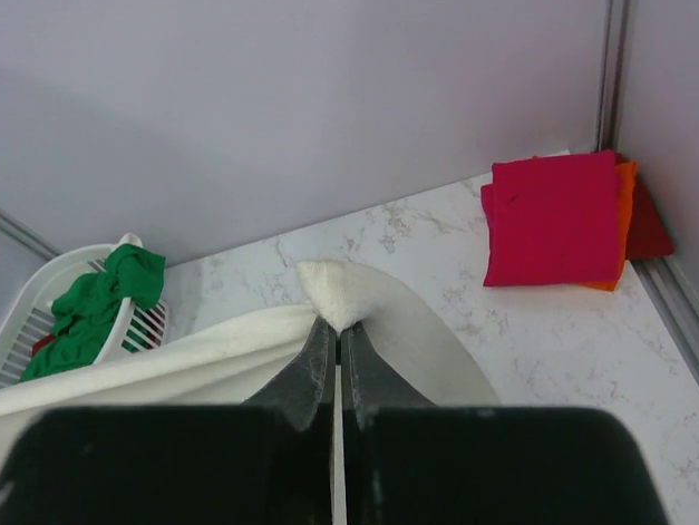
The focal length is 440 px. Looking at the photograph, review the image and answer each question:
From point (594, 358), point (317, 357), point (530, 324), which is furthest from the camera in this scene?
point (530, 324)

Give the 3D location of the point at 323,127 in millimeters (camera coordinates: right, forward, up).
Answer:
(-46, 775, 240)

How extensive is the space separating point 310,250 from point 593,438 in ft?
2.935

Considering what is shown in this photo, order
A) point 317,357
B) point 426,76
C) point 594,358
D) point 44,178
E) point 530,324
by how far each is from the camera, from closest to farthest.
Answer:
1. point 317,357
2. point 594,358
3. point 530,324
4. point 426,76
5. point 44,178

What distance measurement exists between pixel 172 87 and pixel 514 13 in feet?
1.770

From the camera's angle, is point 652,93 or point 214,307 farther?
point 214,307

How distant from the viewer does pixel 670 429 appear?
20.57 inches

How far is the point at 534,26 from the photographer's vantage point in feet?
2.120

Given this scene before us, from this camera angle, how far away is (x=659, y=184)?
0.652 metres

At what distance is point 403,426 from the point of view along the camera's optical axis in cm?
3.3

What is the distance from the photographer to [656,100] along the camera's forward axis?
60.3cm

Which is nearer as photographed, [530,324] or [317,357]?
[317,357]

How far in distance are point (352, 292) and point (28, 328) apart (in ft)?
3.448

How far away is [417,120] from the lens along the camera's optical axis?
0.771 meters

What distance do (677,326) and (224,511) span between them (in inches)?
28.38

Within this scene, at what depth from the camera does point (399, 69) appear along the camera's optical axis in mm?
693

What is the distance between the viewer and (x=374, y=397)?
0.260 feet

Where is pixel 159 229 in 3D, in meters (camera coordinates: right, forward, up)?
(-0.424, 0.967, 0.075)

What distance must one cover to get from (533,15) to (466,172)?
0.975 feet

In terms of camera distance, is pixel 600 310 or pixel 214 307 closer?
pixel 600 310

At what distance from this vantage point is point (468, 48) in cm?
67.0

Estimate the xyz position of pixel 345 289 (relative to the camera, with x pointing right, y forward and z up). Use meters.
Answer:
(-0.001, 0.139, -0.009)

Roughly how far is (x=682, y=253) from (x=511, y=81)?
0.367 meters
